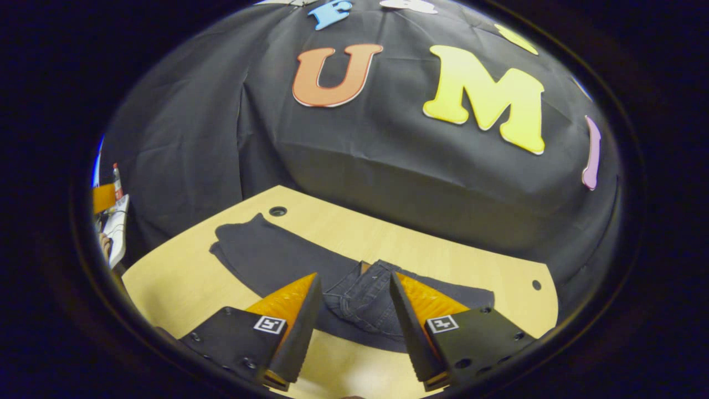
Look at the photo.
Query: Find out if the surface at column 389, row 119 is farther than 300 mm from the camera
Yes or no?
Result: Yes
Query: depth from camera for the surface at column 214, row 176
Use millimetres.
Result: 569 mm
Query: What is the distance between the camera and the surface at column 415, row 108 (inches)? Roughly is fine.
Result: 16 in
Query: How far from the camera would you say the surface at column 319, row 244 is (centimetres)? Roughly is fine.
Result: 41 cm
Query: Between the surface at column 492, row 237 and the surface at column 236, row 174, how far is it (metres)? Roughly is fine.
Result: 0.97 m
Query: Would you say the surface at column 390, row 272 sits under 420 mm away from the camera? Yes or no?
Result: Yes
